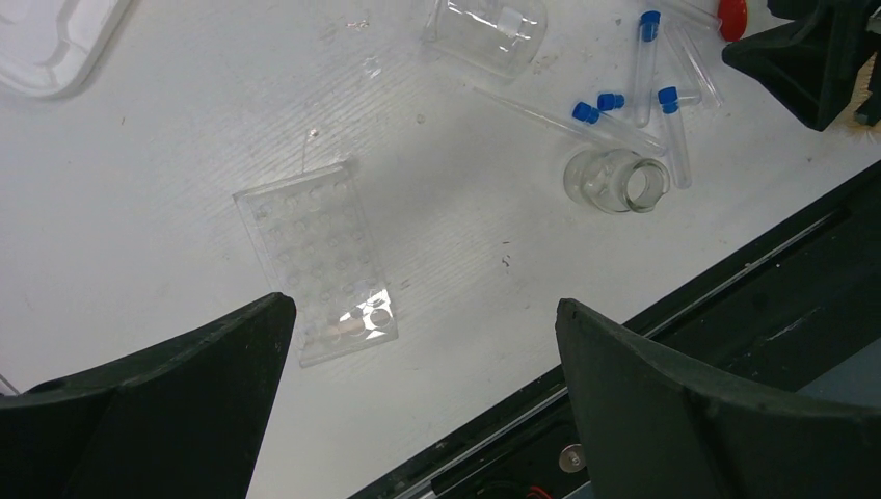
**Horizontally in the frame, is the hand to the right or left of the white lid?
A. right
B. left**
A.

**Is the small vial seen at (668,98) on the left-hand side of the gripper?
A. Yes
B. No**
B.

